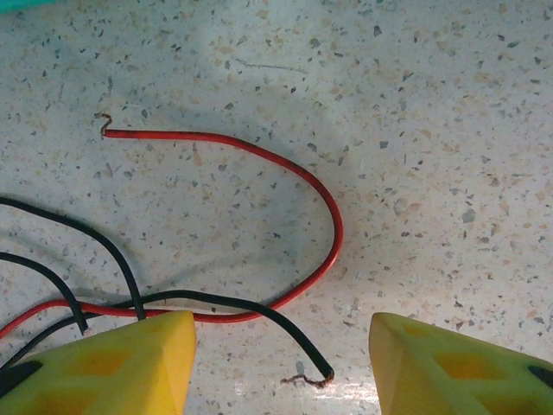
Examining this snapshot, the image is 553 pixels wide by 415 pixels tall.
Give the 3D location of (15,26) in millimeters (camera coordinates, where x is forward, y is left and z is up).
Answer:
(144, 113, 78)

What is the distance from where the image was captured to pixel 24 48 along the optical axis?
0.473ft

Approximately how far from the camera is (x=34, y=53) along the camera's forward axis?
0.470ft

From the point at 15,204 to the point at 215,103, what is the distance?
4.01 inches

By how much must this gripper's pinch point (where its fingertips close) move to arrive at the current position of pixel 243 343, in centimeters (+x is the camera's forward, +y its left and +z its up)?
(4.3, 1.5, -2.1)

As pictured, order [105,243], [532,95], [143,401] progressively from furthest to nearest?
[105,243], [532,95], [143,401]

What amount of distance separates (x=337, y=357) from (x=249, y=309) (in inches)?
1.52

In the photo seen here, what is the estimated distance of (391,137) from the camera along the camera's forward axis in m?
0.12

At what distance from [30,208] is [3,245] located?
0.03 meters

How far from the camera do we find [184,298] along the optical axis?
139mm

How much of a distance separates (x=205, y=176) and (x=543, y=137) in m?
0.12

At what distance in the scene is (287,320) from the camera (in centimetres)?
12.8

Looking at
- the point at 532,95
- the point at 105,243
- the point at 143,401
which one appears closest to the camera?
the point at 143,401

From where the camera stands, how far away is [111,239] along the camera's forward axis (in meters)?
0.14

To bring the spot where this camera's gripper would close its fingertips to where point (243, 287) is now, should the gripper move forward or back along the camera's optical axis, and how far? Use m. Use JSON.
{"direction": "forward", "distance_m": 0.041}

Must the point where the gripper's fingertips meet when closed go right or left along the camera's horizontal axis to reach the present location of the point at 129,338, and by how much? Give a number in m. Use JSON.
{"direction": "left", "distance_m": 0.034}

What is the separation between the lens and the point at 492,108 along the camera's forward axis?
0.11 m

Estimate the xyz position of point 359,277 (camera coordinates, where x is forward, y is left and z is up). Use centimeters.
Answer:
(12.5, -3.1, -2.6)

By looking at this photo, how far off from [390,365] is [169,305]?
0.10m

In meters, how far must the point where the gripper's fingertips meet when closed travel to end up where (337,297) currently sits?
0.04

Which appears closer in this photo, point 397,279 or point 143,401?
point 143,401

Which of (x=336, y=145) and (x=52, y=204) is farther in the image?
(x=52, y=204)

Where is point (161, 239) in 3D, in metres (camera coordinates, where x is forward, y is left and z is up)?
(0.139, 0.048, -0.013)

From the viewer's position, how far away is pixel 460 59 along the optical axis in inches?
4.49

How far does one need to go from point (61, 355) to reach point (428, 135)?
122 millimetres

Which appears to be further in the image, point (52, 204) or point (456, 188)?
point (52, 204)

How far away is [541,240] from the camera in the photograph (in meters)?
0.11
